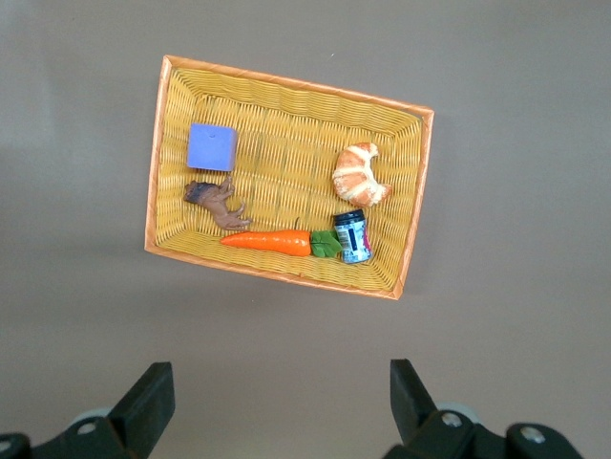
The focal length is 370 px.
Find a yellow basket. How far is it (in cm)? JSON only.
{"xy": [293, 124], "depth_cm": 57.6}
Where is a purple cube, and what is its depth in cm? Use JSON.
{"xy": [213, 143], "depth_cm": 52.0}
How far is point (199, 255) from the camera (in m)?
0.54
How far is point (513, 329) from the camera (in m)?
0.61
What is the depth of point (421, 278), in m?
0.60
